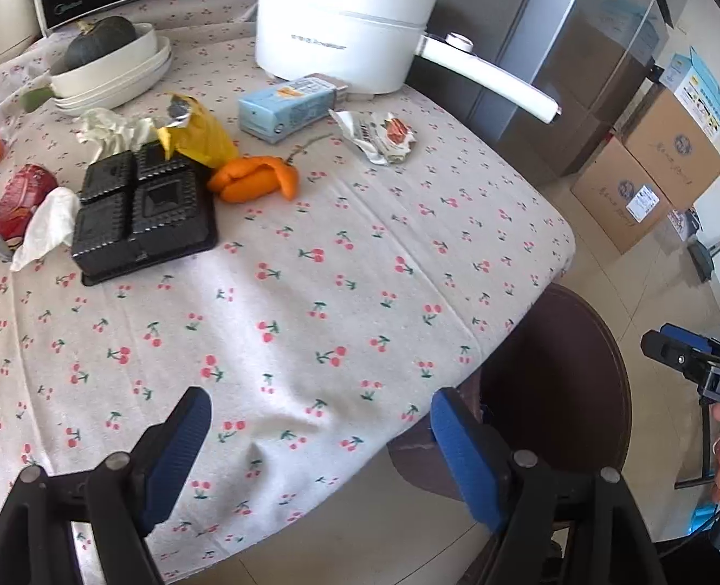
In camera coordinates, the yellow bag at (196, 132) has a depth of 21 cm.
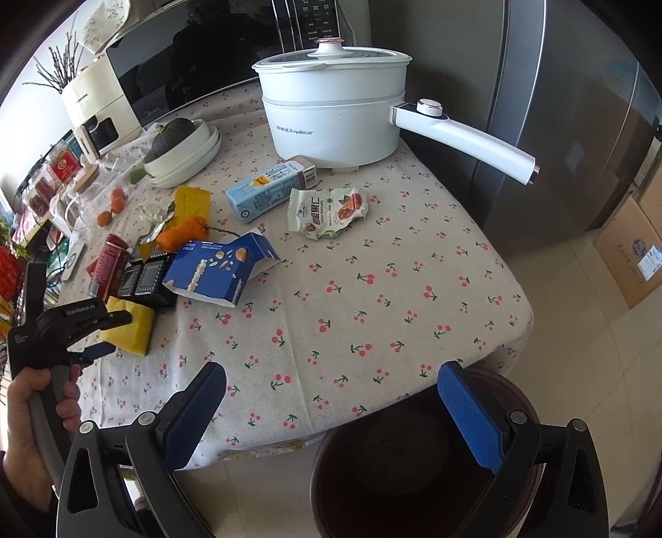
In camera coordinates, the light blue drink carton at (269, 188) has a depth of 30 cm.
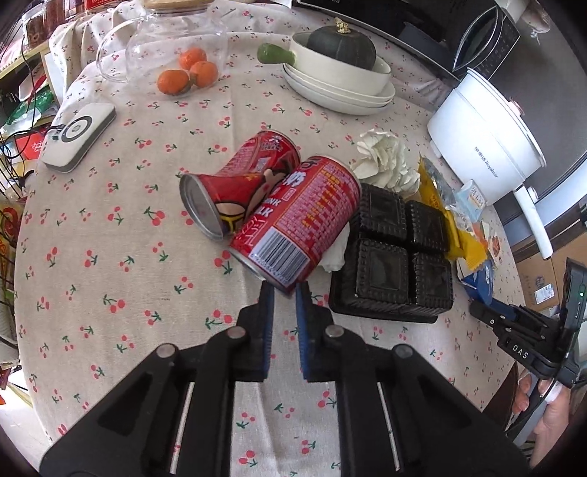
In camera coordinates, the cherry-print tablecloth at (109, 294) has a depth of 12 cm.
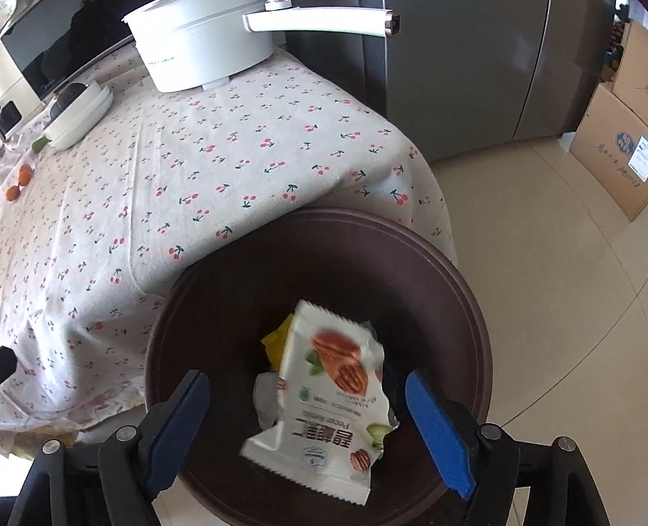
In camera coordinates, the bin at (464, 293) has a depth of 19 cm.
